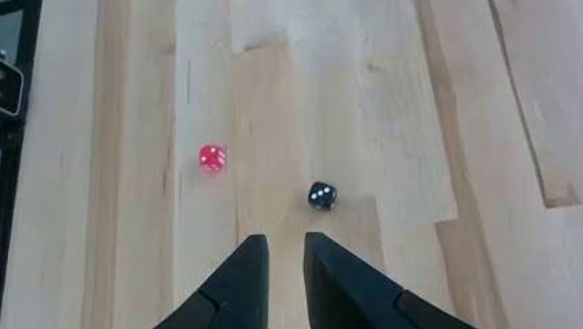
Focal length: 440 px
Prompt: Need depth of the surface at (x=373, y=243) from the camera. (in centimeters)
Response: In this image, the depth of the surface at (x=373, y=243) is roughly 26.4cm.

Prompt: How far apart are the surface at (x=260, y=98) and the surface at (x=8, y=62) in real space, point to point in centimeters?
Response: The direct distance between the surface at (x=260, y=98) and the surface at (x=8, y=62) works out to 24.6cm.

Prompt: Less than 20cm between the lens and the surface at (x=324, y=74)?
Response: nope

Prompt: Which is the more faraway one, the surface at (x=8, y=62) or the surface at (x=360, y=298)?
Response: Seen from the camera, of the surface at (x=8, y=62) and the surface at (x=360, y=298) the further one is the surface at (x=8, y=62).

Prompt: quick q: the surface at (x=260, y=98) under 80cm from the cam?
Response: yep

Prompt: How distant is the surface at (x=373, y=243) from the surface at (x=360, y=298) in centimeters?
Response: The actual distance between the surface at (x=360, y=298) and the surface at (x=373, y=243) is close to 19.7cm.

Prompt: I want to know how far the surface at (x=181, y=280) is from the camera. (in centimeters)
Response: The camera sees the surface at (x=181, y=280) at a depth of 28.1cm.

